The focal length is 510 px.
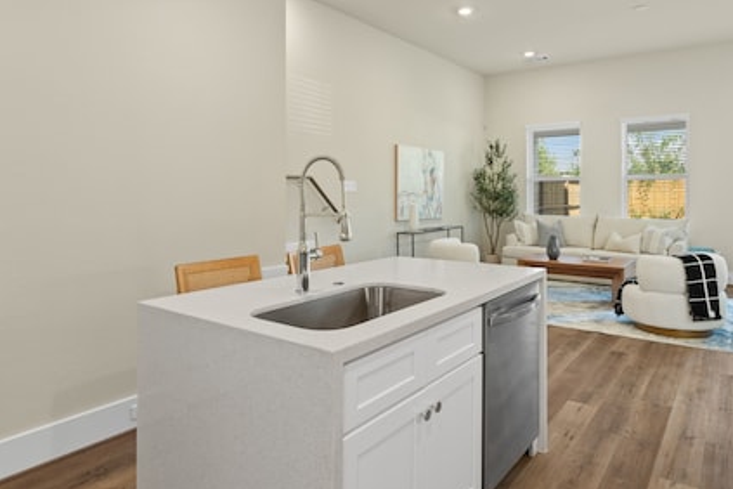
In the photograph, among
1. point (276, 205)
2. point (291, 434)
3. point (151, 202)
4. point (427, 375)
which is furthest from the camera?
point (276, 205)

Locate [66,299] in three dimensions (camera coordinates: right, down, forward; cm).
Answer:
(-148, 26, 262)

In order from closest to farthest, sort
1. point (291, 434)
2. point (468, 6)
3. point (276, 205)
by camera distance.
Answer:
point (291, 434) < point (276, 205) < point (468, 6)

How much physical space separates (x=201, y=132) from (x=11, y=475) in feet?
6.37

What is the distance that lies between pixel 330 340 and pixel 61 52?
2182mm

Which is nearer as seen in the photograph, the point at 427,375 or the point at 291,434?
the point at 291,434

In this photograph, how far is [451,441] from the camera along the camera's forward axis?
1736mm

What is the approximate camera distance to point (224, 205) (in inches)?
131

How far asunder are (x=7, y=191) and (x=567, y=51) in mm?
6385

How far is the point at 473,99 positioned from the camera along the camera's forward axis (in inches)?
305

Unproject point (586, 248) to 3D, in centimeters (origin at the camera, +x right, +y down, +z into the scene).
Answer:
(297, 4, 678)

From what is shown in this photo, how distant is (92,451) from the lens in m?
2.66

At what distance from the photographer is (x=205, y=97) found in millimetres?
3143

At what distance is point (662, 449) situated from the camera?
2471 millimetres

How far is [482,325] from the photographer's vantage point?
189cm

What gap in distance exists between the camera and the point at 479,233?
26.4 feet

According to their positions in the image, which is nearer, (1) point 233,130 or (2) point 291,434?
(2) point 291,434

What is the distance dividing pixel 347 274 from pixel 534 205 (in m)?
6.29

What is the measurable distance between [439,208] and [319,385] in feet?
19.1

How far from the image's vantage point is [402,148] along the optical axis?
6105mm

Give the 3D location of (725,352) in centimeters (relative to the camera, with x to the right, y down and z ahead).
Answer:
(268, 80, 379)

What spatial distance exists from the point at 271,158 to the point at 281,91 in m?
0.50

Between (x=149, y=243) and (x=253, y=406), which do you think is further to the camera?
(x=149, y=243)
